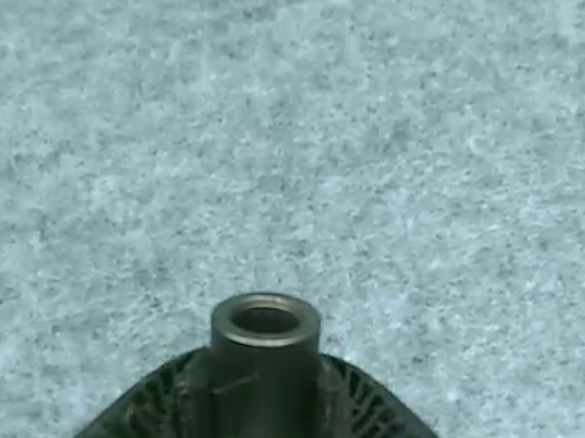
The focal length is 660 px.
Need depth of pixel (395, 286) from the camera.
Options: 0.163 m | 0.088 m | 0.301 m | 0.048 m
0.163 m
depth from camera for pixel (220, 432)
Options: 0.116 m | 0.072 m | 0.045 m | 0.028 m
0.116 m
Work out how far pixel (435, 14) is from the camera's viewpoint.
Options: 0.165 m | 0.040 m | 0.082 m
0.165 m
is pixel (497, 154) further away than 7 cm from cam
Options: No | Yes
Yes
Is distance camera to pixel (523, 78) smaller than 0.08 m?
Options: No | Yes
No
